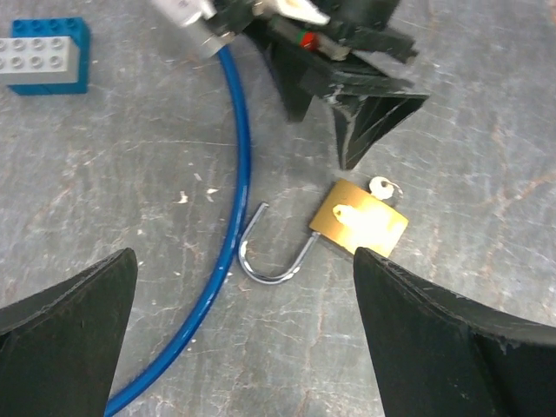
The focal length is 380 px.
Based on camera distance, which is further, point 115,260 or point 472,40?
point 472,40

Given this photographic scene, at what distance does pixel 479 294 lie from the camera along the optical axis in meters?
0.32

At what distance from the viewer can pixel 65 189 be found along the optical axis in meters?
0.31

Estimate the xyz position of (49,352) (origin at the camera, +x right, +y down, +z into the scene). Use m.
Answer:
(-0.052, 0.032, 0.080)

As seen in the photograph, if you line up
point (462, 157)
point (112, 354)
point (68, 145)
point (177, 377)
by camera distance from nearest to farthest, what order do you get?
1. point (112, 354)
2. point (177, 377)
3. point (68, 145)
4. point (462, 157)

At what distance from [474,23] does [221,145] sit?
0.26 m

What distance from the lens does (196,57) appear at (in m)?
0.34

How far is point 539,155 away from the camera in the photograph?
0.35 m

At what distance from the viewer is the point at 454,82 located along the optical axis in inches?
13.95

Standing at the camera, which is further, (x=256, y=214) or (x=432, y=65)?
(x=432, y=65)

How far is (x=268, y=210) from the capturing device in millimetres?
322

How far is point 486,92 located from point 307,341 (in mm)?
274

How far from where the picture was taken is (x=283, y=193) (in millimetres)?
326

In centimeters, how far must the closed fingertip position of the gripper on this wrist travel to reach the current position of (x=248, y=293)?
16.9

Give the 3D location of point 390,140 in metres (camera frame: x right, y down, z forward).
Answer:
(0.098, -0.060, 0.340)

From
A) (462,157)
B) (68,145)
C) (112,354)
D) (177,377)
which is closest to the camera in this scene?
(112,354)

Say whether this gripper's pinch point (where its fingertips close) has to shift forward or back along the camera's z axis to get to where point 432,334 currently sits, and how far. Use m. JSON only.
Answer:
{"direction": "back", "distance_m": 0.060}

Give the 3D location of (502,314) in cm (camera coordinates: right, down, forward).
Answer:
(5.0, 2.4, 8.8)

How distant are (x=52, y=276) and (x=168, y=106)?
177 mm

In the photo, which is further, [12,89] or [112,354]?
[12,89]

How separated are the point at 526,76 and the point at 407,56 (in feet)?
0.63

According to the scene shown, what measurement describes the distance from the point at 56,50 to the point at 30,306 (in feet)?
0.93

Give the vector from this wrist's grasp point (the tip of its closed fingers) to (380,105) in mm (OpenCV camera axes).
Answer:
(80, -85, 99)

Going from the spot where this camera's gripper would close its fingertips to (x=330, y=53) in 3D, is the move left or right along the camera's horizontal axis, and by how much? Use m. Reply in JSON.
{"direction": "right", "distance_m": 0.040}

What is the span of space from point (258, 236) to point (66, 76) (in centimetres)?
20.8

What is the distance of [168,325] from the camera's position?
300 mm

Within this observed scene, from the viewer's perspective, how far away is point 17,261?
11.77 inches
